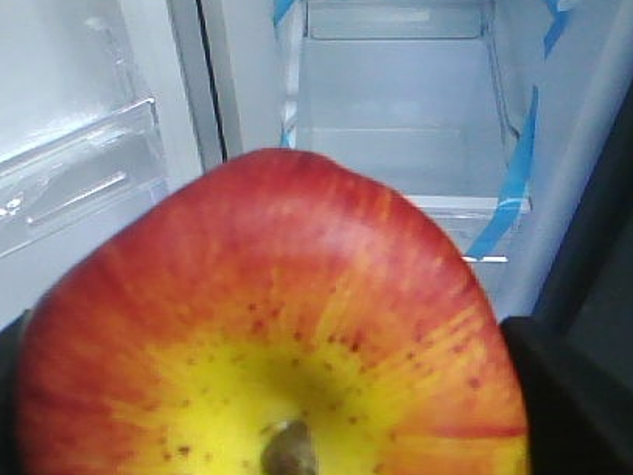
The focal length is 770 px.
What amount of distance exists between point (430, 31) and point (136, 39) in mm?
711

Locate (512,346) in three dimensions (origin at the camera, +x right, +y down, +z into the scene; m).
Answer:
(0.027, 0.015, 0.110)

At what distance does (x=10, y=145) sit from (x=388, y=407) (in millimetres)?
508

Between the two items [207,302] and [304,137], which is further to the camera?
[304,137]

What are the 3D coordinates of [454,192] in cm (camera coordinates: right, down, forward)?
(21.2, -7.0, 119.0)

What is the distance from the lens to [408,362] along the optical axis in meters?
0.09

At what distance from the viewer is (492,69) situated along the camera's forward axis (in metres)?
1.08

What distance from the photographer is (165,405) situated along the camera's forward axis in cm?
9.0

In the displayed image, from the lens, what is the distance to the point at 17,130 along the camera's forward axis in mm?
532

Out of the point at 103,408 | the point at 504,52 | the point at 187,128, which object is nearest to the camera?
the point at 103,408

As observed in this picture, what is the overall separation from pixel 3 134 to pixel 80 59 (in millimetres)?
77

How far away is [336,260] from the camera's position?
9.3cm

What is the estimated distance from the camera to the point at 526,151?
91.6cm

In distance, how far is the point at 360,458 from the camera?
93 millimetres

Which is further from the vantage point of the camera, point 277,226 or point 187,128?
point 187,128

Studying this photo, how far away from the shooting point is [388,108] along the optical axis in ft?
4.05

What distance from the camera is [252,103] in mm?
759

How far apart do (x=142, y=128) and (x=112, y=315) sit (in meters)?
0.43

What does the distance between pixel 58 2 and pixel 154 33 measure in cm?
6.8

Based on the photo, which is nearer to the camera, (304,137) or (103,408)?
(103,408)

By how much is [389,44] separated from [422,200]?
1.098 ft

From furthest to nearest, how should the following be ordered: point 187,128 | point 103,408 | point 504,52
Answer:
point 504,52, point 187,128, point 103,408

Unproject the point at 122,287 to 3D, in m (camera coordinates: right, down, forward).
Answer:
(-0.023, 0.006, 0.092)
